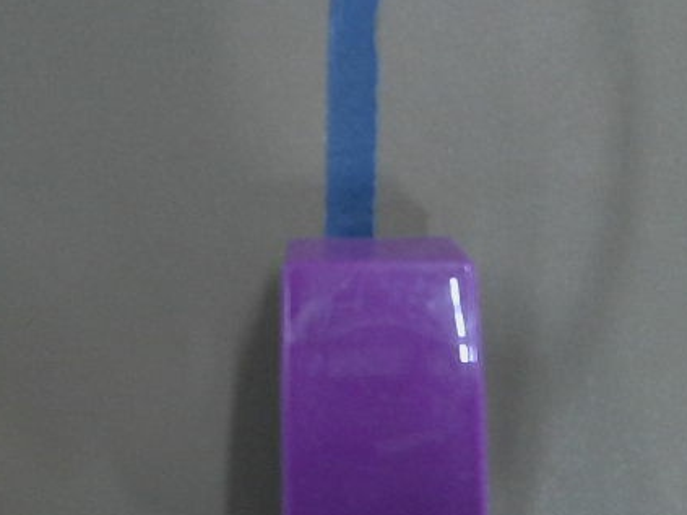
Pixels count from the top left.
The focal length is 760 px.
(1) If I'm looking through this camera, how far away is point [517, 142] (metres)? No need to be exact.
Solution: roughly 0.15 m
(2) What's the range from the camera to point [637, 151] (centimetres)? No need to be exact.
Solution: roughly 15 cm
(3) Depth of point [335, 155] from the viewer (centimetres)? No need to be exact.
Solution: roughly 15 cm
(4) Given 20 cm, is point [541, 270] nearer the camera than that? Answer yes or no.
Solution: yes
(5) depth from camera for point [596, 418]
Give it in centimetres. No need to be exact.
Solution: roughly 16 cm
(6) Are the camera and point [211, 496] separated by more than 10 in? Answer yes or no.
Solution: no
